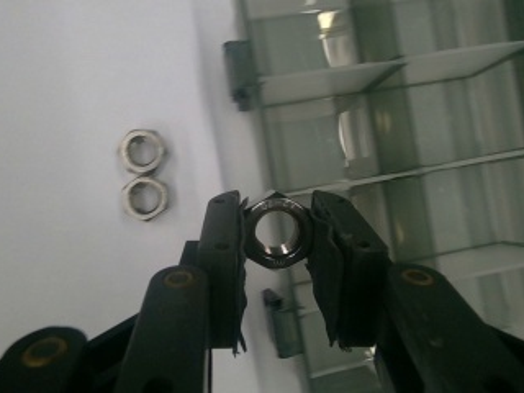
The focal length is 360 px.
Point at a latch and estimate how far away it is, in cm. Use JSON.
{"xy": [241, 63], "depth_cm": 15.4}
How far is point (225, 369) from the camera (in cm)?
18.8
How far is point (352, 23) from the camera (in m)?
0.193
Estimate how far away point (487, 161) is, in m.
0.196
